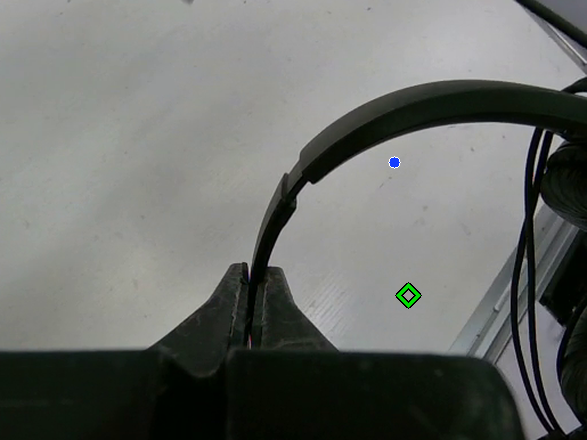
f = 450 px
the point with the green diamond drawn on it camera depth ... 17.2 in
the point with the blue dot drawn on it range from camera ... 18.5 in
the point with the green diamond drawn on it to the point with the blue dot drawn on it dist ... 5.4 in
